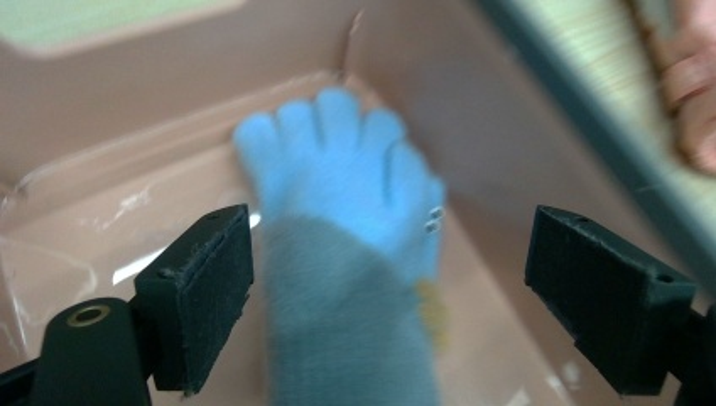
<question>How far is the pink bin at pixel (110, 102) from where the picture was taken? Answer in a sentence.</question>
<answer>Judging by eye, the pink bin at pixel (110, 102) is 14.1 centimeters from the camera.</answer>
<question>How far is the blue glove at pixel (355, 212) from where the picture was taken? Answer in a sentence.</question>
<answer>Judging by eye, the blue glove at pixel (355, 212) is 15.4 centimeters from the camera.</answer>
<question>How far is pixel (54, 285) from where the picture was taken? Answer in a sentence.</question>
<answer>Judging by eye, pixel (54, 285) is 14.1 centimeters from the camera.</answer>
<question>How far is pixel (625, 318) from where the picture was taken? Answer in a sentence.</question>
<answer>Judging by eye, pixel (625, 318) is 6.6 centimeters from the camera.</answer>
